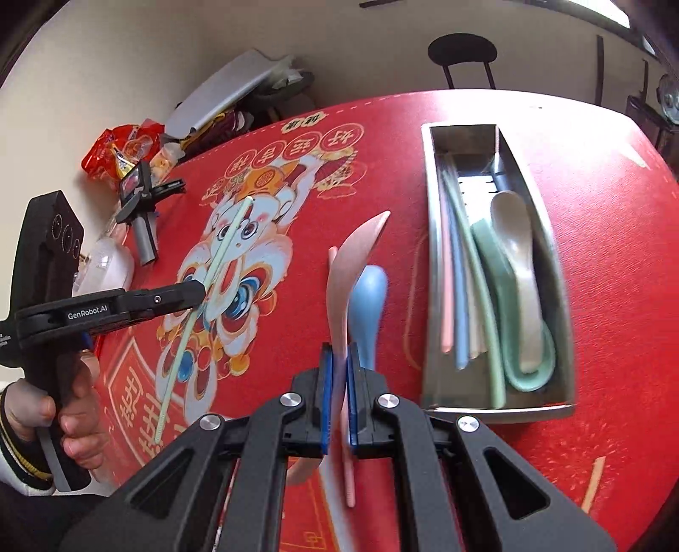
Are the camera and the surface at (410, 398) separated by more than 4.6 inches? Write 1 for yes and 0 for no.

1

Which object, the surface at (278, 91) or the surface at (157, 150), has more distance to the camera?

The surface at (278, 91)

Tell me if the surface at (261, 357) is beyond 20 inches from the camera. Write 1 for yes and 0 for no.

0

Give me the depth of the surface at (325, 426).

About 2.8 inches

What is the Euclidean distance between the surface at (410, 398) and the surface at (224, 253)?

About 11.2 inches

